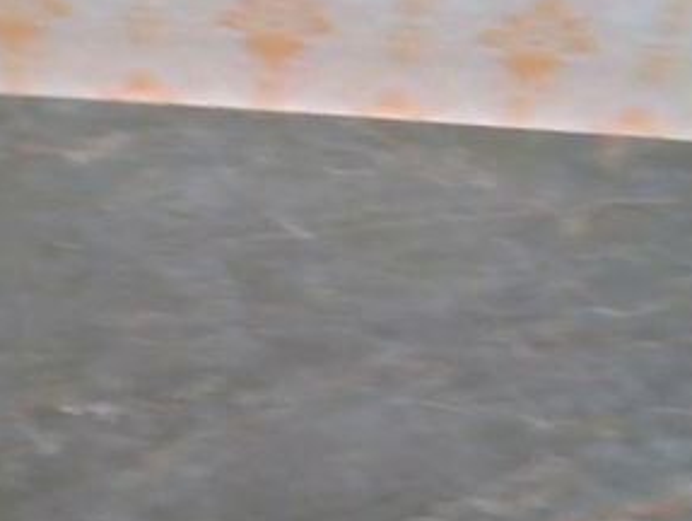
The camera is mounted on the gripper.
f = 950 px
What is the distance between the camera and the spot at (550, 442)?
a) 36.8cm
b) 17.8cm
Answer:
a) 36.8cm
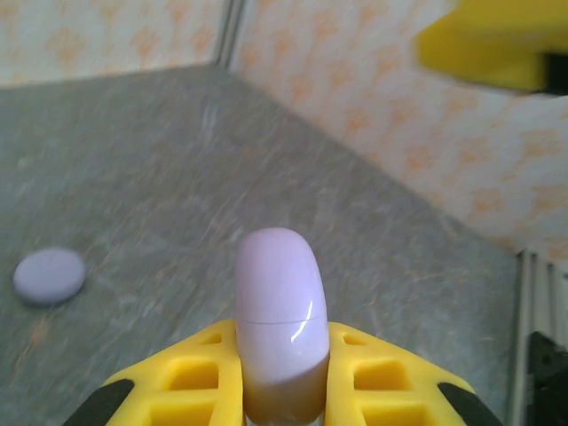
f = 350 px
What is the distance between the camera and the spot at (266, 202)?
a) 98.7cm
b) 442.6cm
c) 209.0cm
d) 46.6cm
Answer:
d) 46.6cm
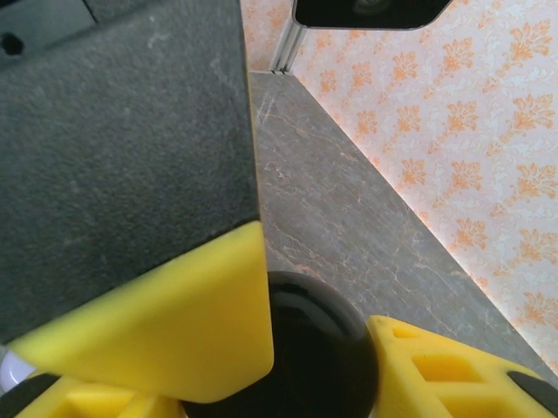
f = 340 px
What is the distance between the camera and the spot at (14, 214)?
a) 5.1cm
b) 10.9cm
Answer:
a) 5.1cm
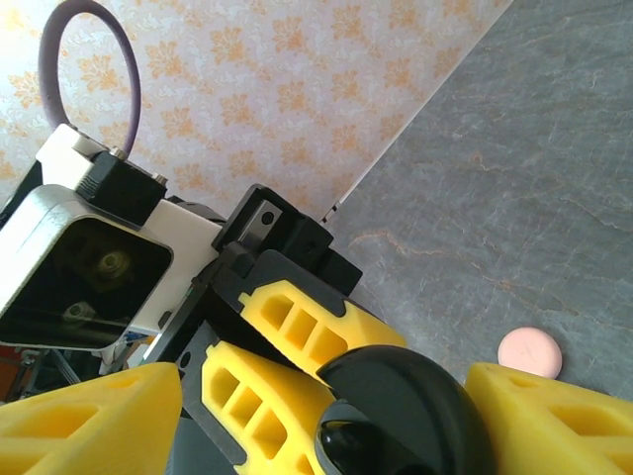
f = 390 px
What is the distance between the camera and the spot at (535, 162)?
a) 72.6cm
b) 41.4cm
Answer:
b) 41.4cm
